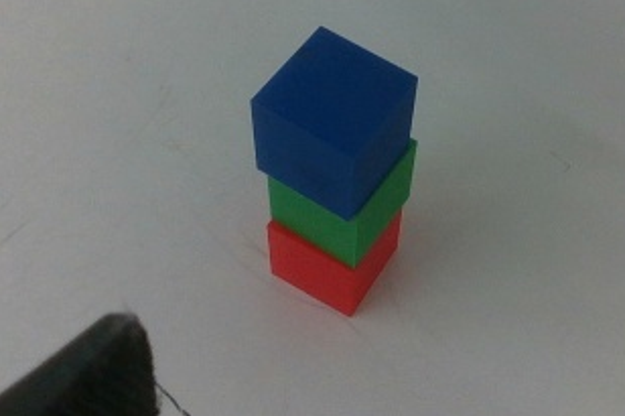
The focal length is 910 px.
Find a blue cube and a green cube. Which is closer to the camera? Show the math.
Blue cube: pixel (335, 100), depth ≈ 36.8 cm
Green cube: pixel (343, 236), depth ≈ 41.7 cm
Compare the depths: 36.8 < 41.7
Closer: blue cube
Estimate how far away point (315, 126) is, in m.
0.361
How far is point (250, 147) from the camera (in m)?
0.534
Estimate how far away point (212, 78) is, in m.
0.563
